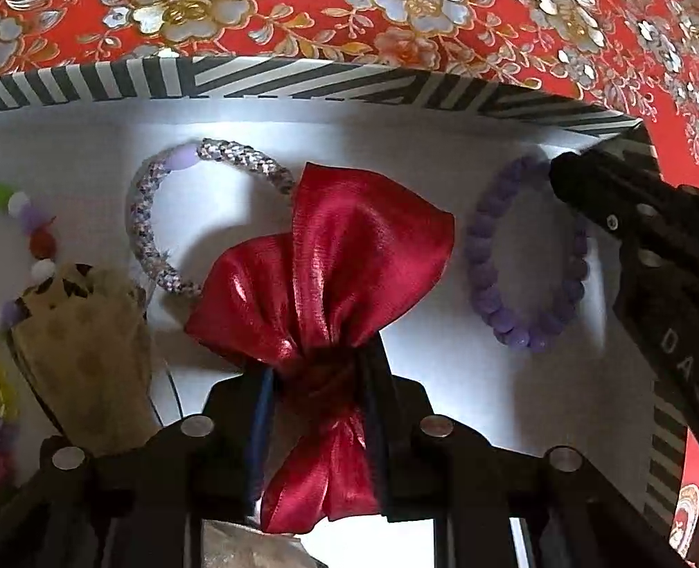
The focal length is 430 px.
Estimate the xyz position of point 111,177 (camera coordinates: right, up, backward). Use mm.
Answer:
(-81, 35, -126)

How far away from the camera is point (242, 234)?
0.445ft

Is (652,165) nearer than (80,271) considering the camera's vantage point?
No

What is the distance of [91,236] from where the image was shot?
12.3 cm

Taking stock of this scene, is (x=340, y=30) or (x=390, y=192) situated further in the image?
(x=340, y=30)

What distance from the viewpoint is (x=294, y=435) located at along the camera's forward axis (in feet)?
0.428

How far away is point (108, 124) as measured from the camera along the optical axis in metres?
0.125

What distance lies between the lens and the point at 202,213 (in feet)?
0.436

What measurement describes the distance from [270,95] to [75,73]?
2.51 inches

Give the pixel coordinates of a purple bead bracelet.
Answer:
[521, 255]

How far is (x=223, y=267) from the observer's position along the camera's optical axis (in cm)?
11.5

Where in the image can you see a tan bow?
(92, 345)

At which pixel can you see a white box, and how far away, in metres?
[251,75], 0.114 metres

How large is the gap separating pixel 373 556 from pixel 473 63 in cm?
20.9

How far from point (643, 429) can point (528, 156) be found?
0.440 feet

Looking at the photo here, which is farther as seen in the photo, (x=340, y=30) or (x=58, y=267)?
(x=340, y=30)

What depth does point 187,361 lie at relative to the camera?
12.7 centimetres

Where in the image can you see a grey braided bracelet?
(161, 214)

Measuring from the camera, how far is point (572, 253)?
16.7 centimetres

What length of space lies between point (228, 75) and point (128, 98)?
0.116 ft

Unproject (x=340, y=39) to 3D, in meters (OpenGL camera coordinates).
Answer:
(-0.003, 0.101, -0.157)

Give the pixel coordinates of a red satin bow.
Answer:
[321,269]
